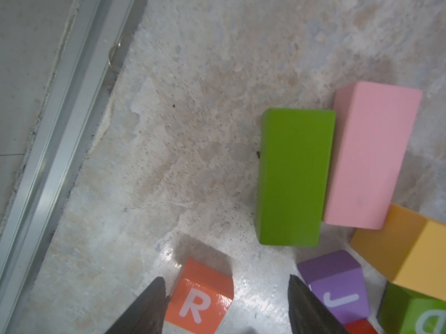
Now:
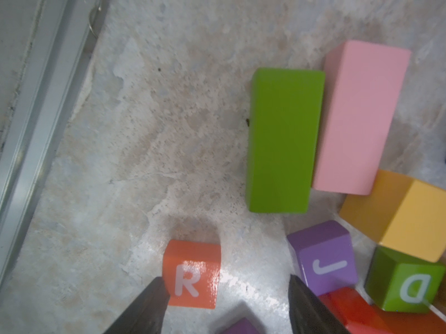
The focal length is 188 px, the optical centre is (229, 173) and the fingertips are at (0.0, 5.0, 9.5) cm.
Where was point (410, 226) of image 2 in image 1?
[425, 266]
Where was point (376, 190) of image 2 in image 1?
[388, 224]
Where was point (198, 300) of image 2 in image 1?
[206, 328]
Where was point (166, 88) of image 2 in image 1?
[180, 123]
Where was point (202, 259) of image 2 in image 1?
[212, 286]
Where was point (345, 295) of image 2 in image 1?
[357, 327]
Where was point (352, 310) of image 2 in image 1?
out of view
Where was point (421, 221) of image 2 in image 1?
[436, 262]
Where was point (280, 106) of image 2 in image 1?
[291, 144]
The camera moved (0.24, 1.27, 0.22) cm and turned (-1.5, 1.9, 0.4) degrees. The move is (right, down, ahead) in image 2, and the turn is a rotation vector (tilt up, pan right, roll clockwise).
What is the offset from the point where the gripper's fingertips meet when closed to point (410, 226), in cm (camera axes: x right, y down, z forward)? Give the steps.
Match in image 1: (425, 266)
Lens distortion: small
Corrected for the turn = (425, 266) rotated by (1.5, -1.9, -0.4) degrees = (411, 256)
Shift in y = 256 − 226 = 30 px
Pixels from centre = 256 − 173 = 83 px
Depth = (focal length × move down − pixels from centre × move ahead) ÷ shift = (188 × 1.27 − 83 × 0.22) ÷ 30 = (238.76 − 18.26) ÷ 30 = 220.5 ÷ 30 = 7.3 cm
Right of the camera ≈ 7.0 cm
Down from the camera ≈ 1.9 cm
Offset = (right, down, depth) − fingertips = (7.0, 1.9, 7.3) − (0.0, 5.0, 9.5) = (7.0, -3.1, -2.2) cm
Between the fingers? no
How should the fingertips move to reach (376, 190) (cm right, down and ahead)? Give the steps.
Match in image 1: (388, 224)
Lens distortion: small
Corrected for the turn = (388, 224) rotated by (1.5, -1.9, -0.4) degrees = (377, 216)
Shift in y = 216 − 190 = 26 px
Pixels from centre = 216 − 173 = 43 px
Depth = (focal length × move down − pixels from centre × move ahead) ÷ shift = (188 × 1.27 − 43 × 0.22) ÷ 26 = (238.76 − 9.46) ÷ 26 = 229.3 ÷ 26 = 8.8 cm
Right of the camera = (x − centre x) × depth ÷ focal length = (376 − 229) × 8.8 ÷ 188 = 6.9 cm
Down from the camera = (y − centre y) × depth ÷ focal length = (190 − 173) × 8.8 ÷ 188 = 0.8 cm
Offset = (right, down, depth) − fingertips = (6.9, 0.8, 8.8) − (0.0, 5.0, 9.5) = (6.9, -4.2, -0.7) cm
Between the fingers? no
